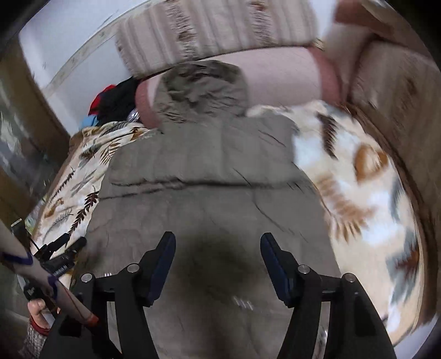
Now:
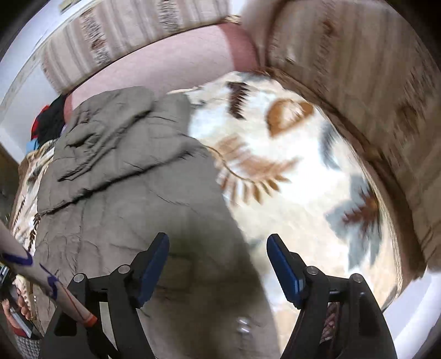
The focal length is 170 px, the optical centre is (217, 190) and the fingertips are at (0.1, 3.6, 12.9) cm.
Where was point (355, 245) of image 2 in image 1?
[398, 286]
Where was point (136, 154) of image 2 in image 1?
[247, 166]
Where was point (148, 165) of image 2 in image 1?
[256, 182]
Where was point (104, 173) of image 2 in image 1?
[205, 170]
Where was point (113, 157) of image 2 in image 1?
[220, 157]
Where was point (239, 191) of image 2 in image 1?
[333, 229]
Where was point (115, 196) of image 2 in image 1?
[214, 202]
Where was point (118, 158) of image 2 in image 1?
[225, 161]
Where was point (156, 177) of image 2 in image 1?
[266, 199]
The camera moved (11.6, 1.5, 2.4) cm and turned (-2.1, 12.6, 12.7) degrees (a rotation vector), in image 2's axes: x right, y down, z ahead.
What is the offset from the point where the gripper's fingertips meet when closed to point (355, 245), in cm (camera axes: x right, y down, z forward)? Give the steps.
Same point in image 1: (398, 286)
Lens distortion: too large to triangulate
Depth ~ 16.3 cm
Right of the camera ~ 18.4 cm
Down from the camera ~ 7.4 cm
Offset = (right, down, depth) - fingertips = (18.4, 7.4, 16.3) - (0.1, 3.6, 12.9) = (18.3, 3.8, 3.4) cm
Between the fingers? no
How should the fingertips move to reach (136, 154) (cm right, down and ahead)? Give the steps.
Same point in image 1: (247, 166)
Lens distortion: too large to triangulate
Depth ~ 24.7 cm
Right of the camera ~ -13.1 cm
Down from the camera ~ -5.8 cm
Offset = (right, down, depth) - fingertips = (-13.1, -5.8, 24.7) - (0.1, 3.6, 12.9) = (-13.2, -9.4, 11.8) cm
Between the fingers? no
